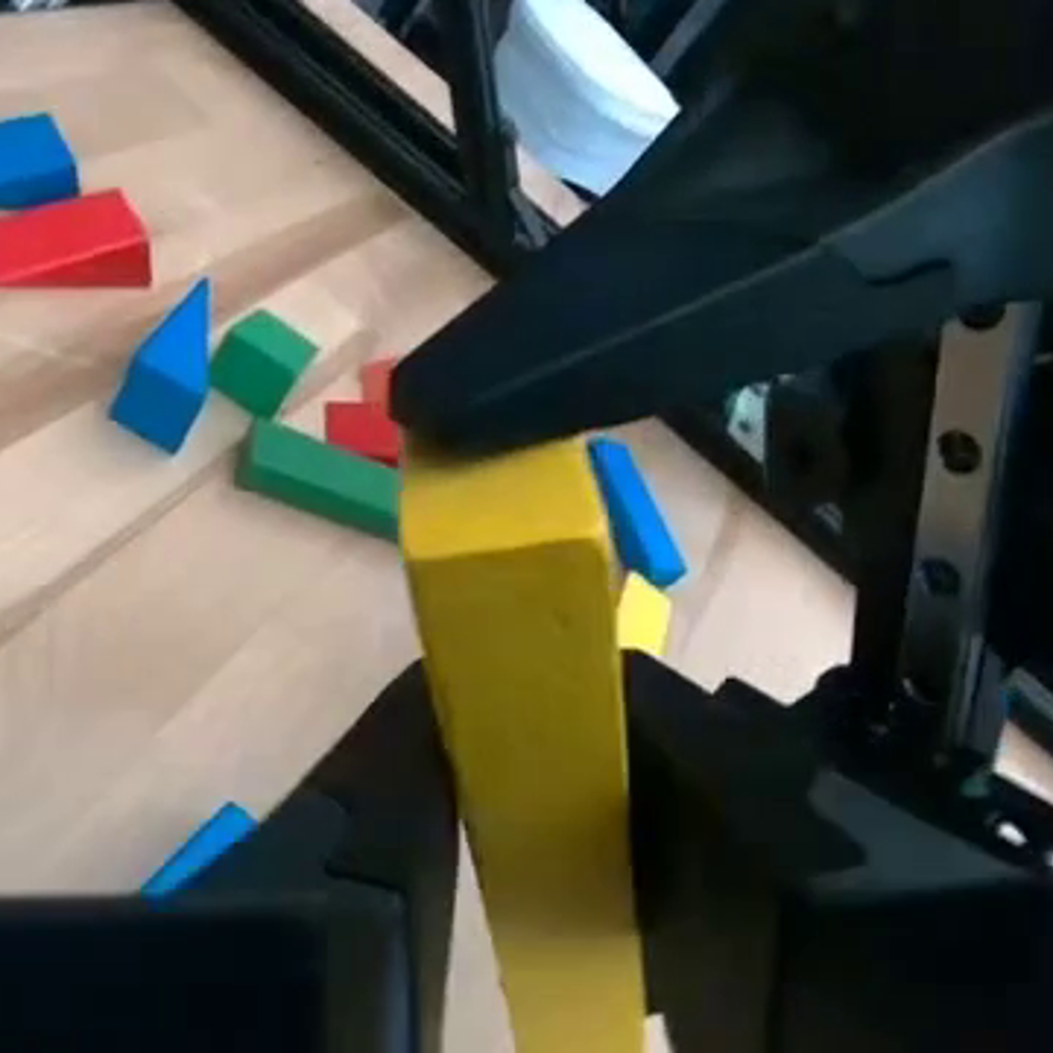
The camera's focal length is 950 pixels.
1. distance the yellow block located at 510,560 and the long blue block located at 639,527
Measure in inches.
Straight line: 14 inches.
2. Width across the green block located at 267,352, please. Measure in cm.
Close to 3 centimetres.
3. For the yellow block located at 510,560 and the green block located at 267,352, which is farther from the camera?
My answer is the green block.
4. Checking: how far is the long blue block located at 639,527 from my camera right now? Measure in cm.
I'd say 43 centimetres.
